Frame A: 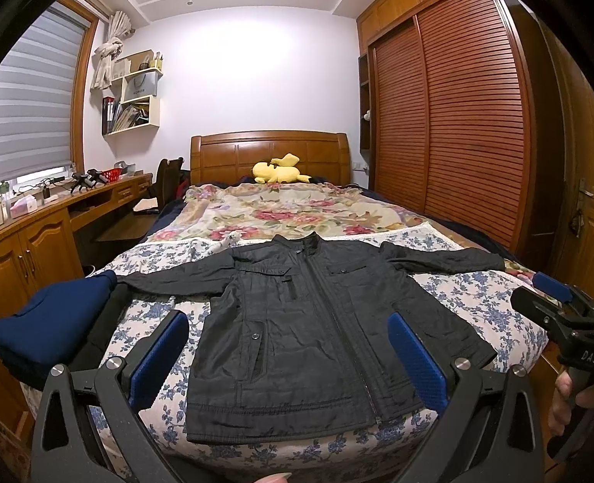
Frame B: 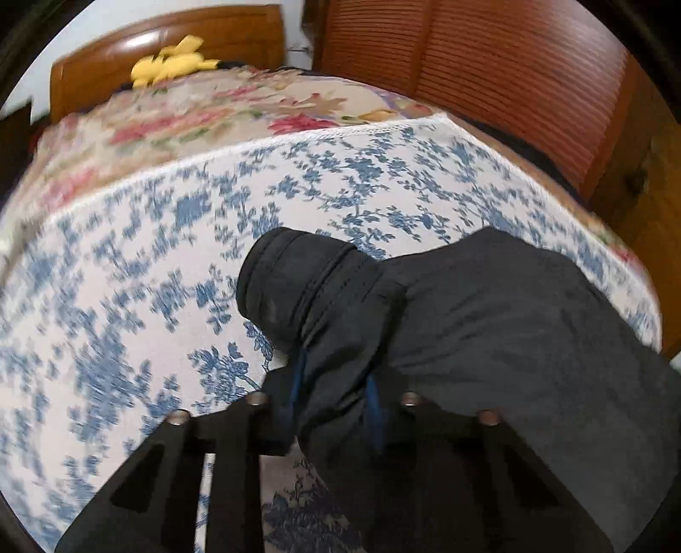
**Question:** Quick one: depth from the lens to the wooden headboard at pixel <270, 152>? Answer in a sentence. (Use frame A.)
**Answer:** The camera is 1.97 metres from the wooden headboard at pixel <270, 152>.

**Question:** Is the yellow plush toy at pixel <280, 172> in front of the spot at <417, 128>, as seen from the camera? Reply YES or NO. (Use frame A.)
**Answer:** NO.

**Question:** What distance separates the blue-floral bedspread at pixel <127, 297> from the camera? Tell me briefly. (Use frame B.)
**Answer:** About 0.17 metres.

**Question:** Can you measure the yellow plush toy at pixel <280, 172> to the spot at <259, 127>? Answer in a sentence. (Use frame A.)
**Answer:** It comes to 0.52 metres.

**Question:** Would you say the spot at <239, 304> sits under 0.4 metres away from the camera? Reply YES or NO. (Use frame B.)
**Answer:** YES.

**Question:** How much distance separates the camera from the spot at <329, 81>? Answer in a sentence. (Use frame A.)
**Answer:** The spot at <329, 81> sits about 1.90 metres away.

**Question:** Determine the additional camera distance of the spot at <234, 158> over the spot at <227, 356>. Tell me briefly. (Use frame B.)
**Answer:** 0.17 metres more distance.

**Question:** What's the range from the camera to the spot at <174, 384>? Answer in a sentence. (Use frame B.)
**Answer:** The spot at <174, 384> sits about 0.13 metres away.

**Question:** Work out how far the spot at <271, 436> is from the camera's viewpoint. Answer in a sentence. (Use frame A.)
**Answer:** The spot at <271, 436> sits about 0.22 metres away.

